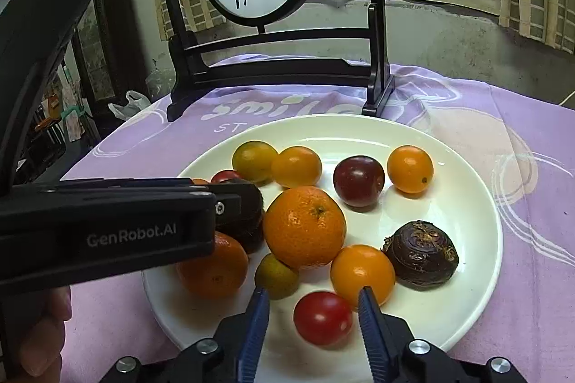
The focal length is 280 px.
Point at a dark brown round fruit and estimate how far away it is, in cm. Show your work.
Pixel: (359, 177)
Edge pixels: (359, 155), (359, 207)
Span in pixels = 207 - 155 = 52 px
Actual span ≈ 3.8 cm
Distance = focal length * actual span / span in pixels = 280 * 3.8 / 52 = 20.5 cm
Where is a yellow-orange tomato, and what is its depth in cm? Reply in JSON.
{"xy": [409, 167], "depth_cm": 20.0}
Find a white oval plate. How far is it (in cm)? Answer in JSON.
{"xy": [458, 203], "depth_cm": 19.3}
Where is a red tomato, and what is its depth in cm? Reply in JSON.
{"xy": [321, 316], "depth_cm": 13.0}
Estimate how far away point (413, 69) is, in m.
0.403
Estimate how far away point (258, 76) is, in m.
0.387
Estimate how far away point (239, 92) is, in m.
0.424
